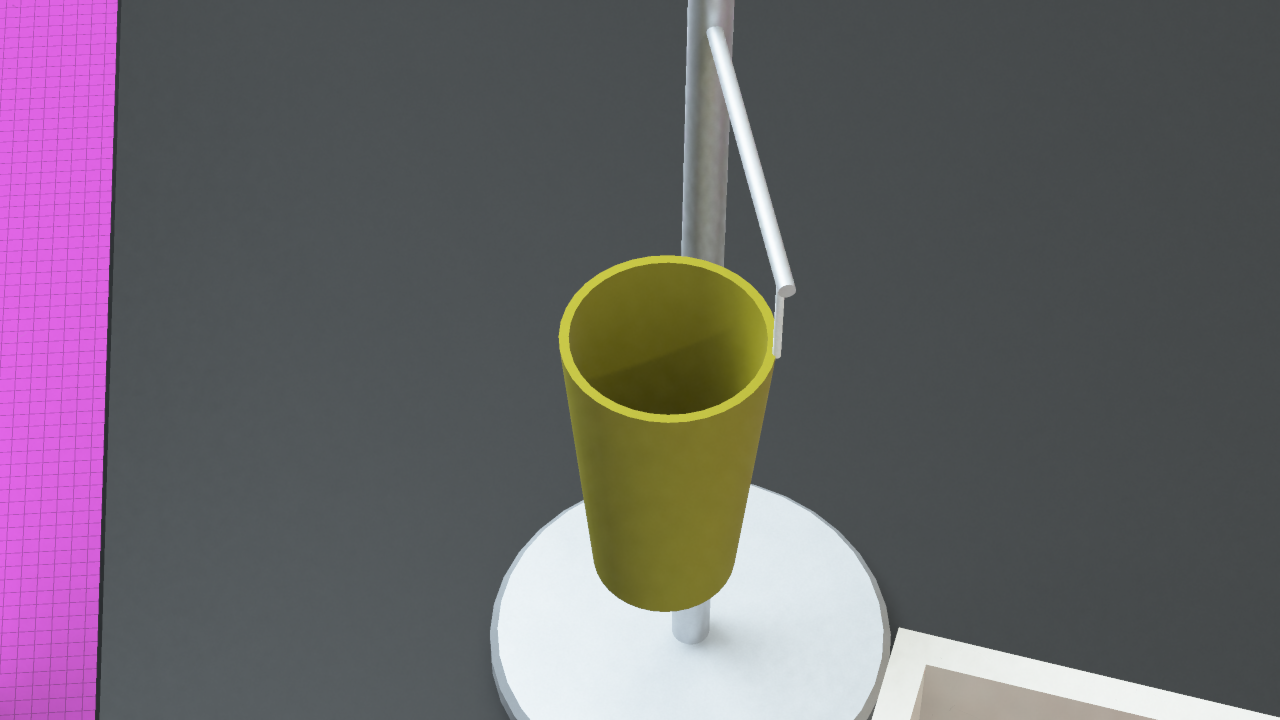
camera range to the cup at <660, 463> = 1.0 metres
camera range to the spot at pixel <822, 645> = 1.3 metres
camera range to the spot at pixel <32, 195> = 2.7 metres
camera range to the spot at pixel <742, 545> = 1.4 metres
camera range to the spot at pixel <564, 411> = 1.4 metres
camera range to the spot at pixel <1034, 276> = 1.5 metres
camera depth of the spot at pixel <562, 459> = 1.4 metres
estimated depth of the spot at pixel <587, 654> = 1.3 metres
